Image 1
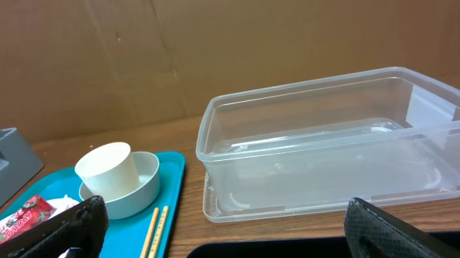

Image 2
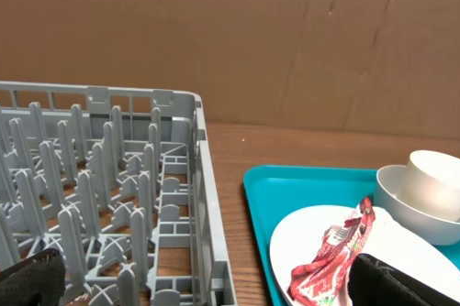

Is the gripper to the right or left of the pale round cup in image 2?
left
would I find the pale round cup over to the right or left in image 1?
left
